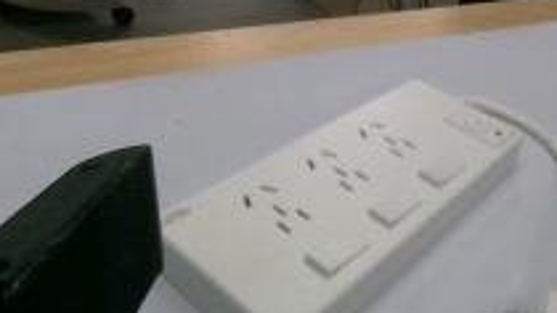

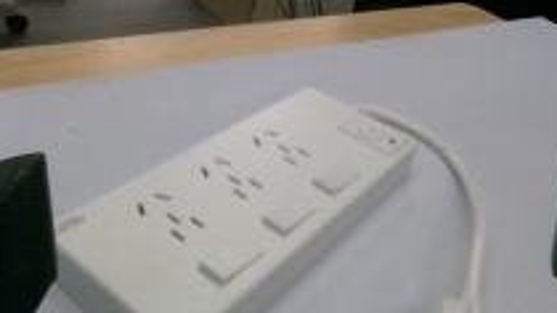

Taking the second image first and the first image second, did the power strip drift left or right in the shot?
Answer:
right
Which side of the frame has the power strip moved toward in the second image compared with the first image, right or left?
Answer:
left
